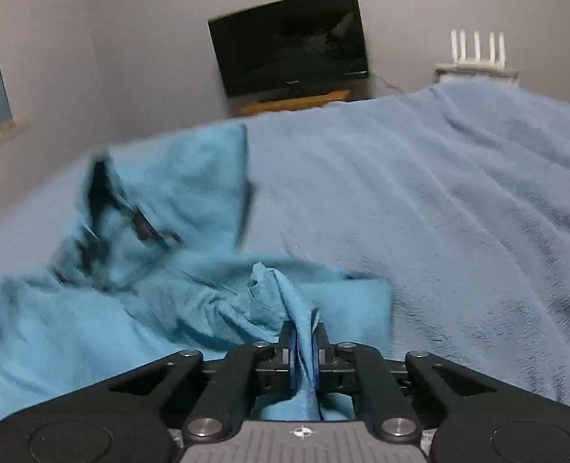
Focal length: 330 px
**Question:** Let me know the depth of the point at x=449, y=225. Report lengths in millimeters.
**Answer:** Roughly 297 mm.

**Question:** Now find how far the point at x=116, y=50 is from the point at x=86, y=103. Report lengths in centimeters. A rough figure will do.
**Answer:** Roughly 42 cm.

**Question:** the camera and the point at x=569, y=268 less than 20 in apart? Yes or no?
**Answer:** Yes.

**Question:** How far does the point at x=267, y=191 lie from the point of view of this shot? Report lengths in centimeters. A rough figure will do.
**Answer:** Roughly 45 cm.

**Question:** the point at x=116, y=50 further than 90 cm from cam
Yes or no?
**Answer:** Yes.

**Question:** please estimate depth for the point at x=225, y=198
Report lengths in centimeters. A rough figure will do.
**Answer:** Roughly 38 cm.

